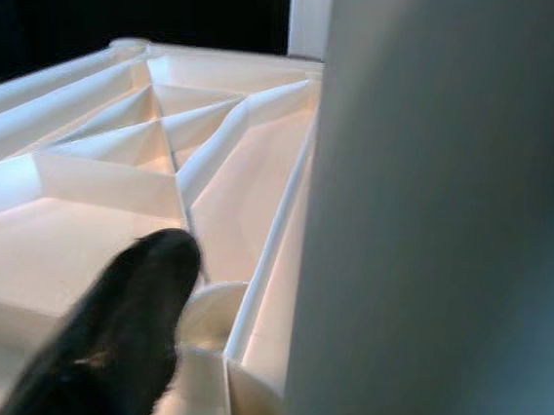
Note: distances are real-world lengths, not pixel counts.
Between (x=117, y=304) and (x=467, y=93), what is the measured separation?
0.079m

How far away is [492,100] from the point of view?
78 millimetres

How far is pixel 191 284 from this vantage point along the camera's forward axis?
0.287ft

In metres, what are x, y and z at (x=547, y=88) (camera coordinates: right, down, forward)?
(0.050, -0.022, 0.072)

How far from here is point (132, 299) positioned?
69 mm

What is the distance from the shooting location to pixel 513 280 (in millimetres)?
80

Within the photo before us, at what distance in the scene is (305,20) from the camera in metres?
0.632

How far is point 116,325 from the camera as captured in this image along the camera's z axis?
0.063 metres

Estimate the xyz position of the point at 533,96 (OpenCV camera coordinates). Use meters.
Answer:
(0.048, -0.021, 0.073)

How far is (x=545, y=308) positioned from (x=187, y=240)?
7.7cm

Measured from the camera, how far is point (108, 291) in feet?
0.224

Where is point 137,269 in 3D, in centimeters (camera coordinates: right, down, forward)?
(-2.7, 1.2, 7.5)

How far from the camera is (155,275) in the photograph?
0.077 metres

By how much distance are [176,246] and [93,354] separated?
0.030 metres

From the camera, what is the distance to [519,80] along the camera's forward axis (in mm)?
75
